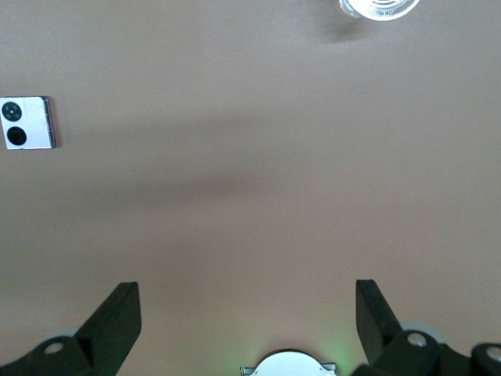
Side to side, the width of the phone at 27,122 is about 8 centimetres.
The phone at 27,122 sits 59 centimetres from the camera.
